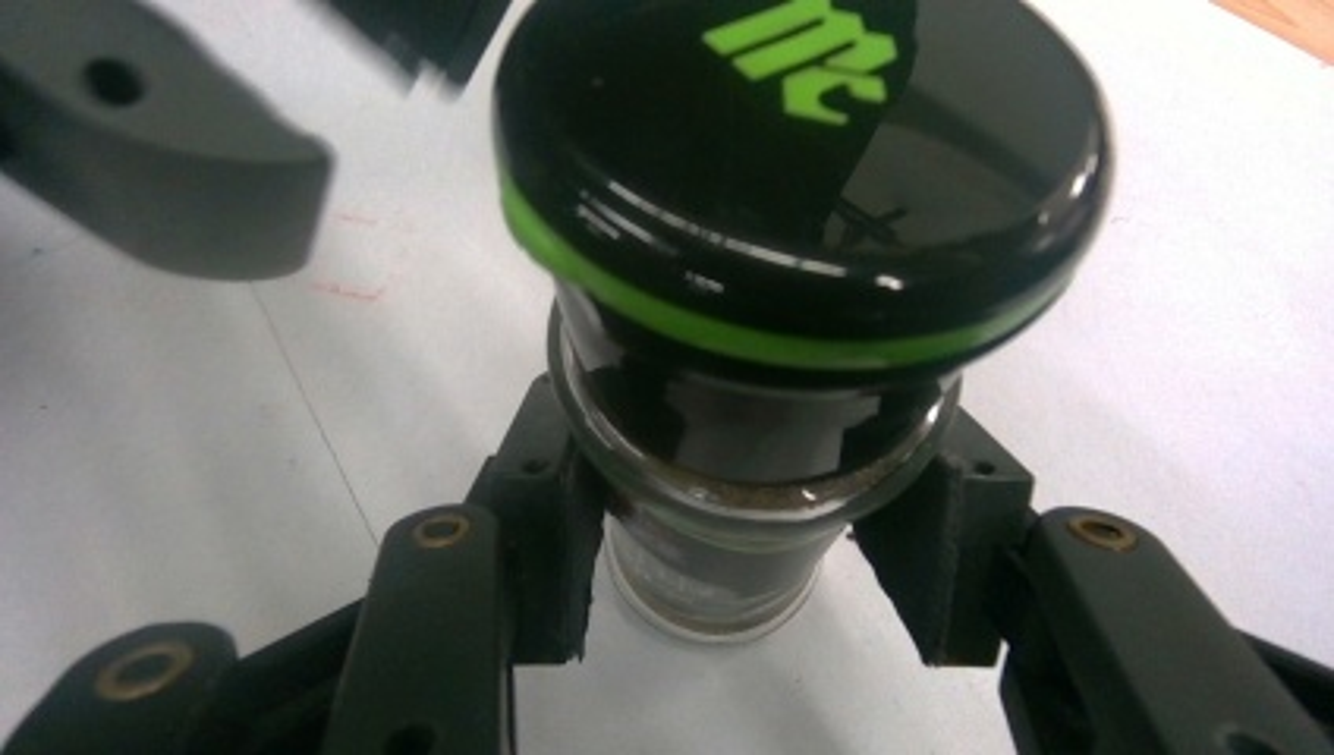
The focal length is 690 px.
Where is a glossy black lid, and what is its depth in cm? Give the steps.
Position in the image: (807, 168)
Endpoints: (504, 185), (1105, 185)
Size in the image = 1105 - 504 = 601 px
Physical size: about 3.3 cm
Distance = focal length * physical size / size in the image = 690 * 3.3 / 601 = 3.8 cm
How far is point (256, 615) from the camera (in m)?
0.131
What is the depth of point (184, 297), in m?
0.168
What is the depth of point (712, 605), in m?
0.093
